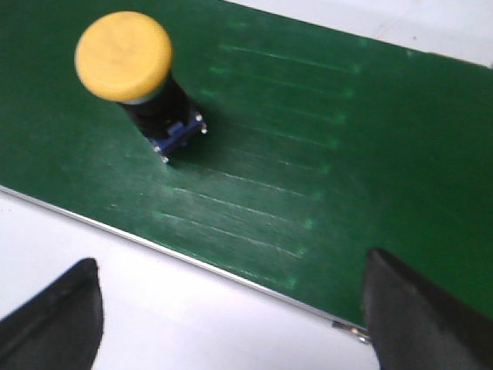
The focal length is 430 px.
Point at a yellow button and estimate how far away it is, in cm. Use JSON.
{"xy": [124, 50], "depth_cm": 15.4}
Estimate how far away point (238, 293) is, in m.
0.28
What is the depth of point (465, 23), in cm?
31.1
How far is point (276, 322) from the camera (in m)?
0.27
